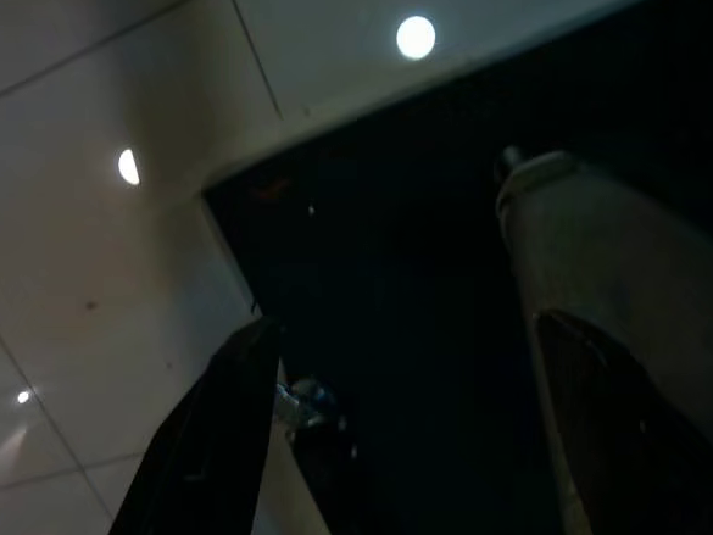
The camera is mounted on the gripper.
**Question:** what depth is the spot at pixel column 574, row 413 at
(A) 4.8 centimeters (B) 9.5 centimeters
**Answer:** (B) 9.5 centimeters

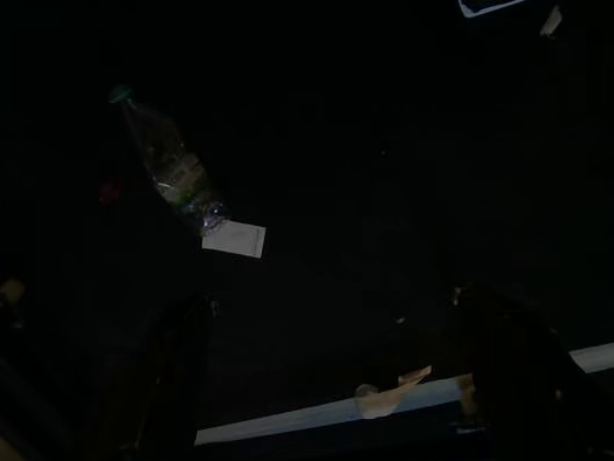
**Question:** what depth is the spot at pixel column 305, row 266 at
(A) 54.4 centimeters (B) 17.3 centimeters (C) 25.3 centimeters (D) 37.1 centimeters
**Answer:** (A) 54.4 centimeters

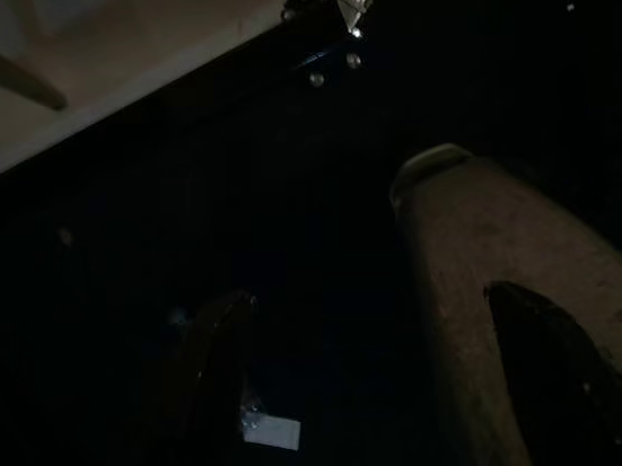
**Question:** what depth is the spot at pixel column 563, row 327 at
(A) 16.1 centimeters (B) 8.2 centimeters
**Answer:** (B) 8.2 centimeters

